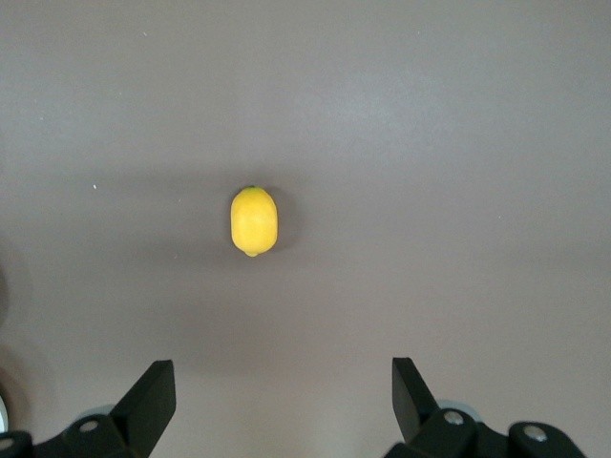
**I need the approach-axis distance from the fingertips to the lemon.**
The forward distance from the fingertips along the gripper's axis to the lemon is 0.300 metres.

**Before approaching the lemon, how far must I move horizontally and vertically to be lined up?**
Depth aside, aligning with the lemon needs a move of 0.053 metres left and 0.054 metres up.

